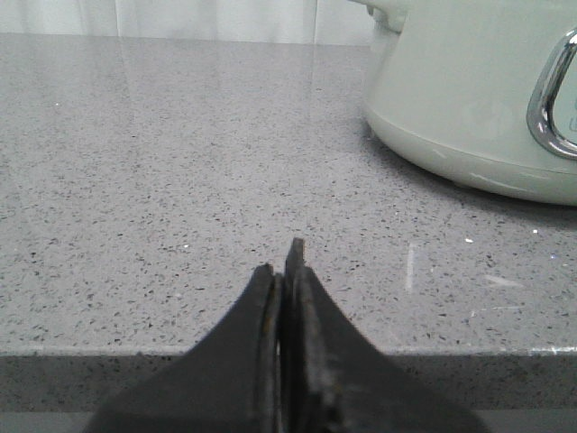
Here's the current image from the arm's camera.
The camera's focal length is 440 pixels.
I'd like the distance from the camera to the pot @ [460, 99]. Report lengths in centimetres.
=> 26.2
What depth does the camera see point [530, 364] at in centimetres?
=> 18.2
Depth to point [330, 161], please. Report lengths in centimetres.
=> 33.6
I'm trying to figure out if point [242, 254] or point [179, 169] is closer to the camera. Which?
=> point [242, 254]
At what distance from the camera does point [183, 141] appear in centimetres?
=> 36.3
